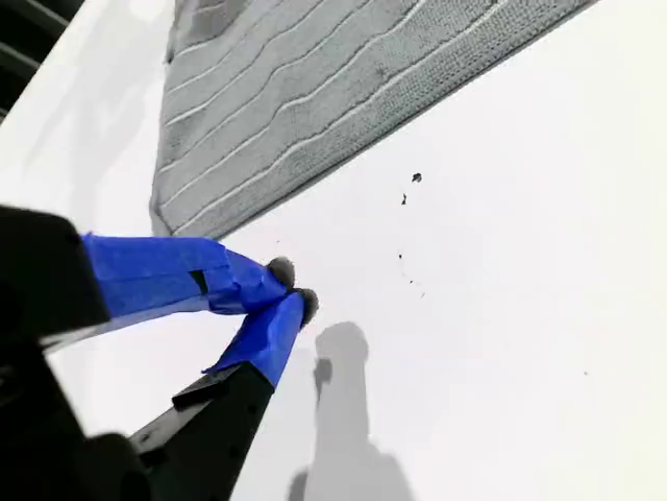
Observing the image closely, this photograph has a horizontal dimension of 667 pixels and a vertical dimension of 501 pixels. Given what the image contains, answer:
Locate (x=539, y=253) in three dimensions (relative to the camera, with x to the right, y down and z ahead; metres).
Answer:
(0.053, 0.001, 0.124)

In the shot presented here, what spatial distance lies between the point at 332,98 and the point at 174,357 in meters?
0.130

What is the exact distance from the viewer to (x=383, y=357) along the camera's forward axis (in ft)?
0.467

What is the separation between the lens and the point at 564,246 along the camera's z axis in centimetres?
12.1

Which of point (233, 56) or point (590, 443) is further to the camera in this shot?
point (233, 56)

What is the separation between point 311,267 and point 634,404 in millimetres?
106

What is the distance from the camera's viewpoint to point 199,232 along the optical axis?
22.4 centimetres

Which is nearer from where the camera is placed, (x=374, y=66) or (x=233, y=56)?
(x=374, y=66)

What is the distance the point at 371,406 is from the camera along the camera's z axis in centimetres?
13.9

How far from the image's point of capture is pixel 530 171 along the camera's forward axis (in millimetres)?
133

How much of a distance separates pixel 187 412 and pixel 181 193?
0.587ft

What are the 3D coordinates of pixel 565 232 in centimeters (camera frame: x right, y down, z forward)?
(5.9, -0.5, 12.2)

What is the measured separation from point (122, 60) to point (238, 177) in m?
0.263

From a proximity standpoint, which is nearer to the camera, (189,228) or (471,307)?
(471,307)

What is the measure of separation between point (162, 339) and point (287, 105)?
12.1cm

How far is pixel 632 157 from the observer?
0.388 feet

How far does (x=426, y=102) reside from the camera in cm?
16.4

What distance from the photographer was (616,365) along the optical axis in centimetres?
10.6

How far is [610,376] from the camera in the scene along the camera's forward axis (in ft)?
0.347

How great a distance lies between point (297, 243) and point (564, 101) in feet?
0.332

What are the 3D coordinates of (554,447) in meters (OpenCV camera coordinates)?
(0.050, 0.045, 0.108)

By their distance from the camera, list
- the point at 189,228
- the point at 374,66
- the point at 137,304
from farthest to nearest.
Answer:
the point at 189,228
the point at 374,66
the point at 137,304

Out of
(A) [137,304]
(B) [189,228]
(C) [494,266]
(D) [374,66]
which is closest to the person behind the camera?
(A) [137,304]
